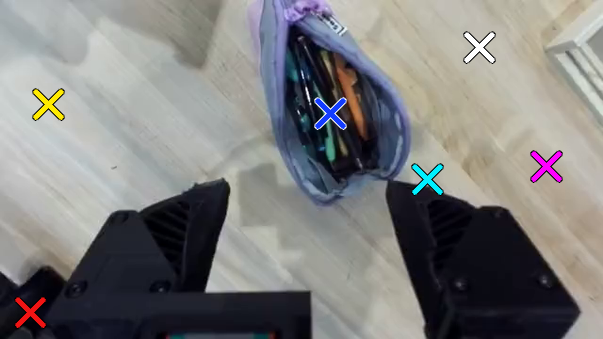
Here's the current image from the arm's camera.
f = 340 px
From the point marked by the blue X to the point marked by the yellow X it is thirty centimetres.
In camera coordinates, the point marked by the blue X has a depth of thirty-five centimetres.
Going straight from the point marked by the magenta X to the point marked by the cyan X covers fourteen centimetres.
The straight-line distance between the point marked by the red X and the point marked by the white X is fifty-five centimetres.
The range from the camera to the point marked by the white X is thirty-eight centimetres.
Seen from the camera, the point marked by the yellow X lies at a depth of thirty-six centimetres.
